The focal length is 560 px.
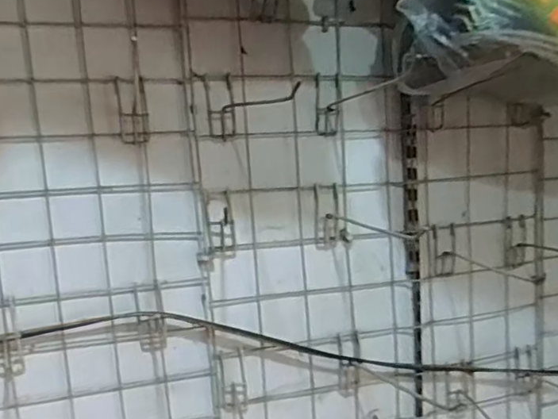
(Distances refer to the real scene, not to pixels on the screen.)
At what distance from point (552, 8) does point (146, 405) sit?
54.6 cm

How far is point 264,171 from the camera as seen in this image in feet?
2.026

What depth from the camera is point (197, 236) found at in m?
0.596

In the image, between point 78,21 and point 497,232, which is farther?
point 497,232

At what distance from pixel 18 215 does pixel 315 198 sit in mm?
307

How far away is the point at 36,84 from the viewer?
0.548 m

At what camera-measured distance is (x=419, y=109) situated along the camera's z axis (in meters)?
0.666

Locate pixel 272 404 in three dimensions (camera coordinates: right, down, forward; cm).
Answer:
(-0.7, 22.3, 62.6)

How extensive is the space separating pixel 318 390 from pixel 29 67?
0.458m

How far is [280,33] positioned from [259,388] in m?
0.392

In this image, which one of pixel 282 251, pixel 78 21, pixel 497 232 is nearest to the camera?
pixel 78 21

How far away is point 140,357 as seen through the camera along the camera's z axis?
0.585 m

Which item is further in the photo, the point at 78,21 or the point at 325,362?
the point at 325,362

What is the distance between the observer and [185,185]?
0.592m

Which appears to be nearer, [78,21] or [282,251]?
[78,21]

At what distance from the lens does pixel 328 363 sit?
2.122 feet

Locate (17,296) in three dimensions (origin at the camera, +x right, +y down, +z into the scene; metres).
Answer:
(-0.255, 0.086, 0.548)

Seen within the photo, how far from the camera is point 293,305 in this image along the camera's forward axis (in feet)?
2.091

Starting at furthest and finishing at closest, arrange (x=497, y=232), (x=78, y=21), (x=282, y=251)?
(x=497, y=232)
(x=282, y=251)
(x=78, y=21)

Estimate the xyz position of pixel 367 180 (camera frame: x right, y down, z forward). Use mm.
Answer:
(103, -33, 653)

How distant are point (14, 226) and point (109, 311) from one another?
4.84 inches

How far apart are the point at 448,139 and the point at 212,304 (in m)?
0.363

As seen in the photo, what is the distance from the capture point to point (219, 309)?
0.606 meters
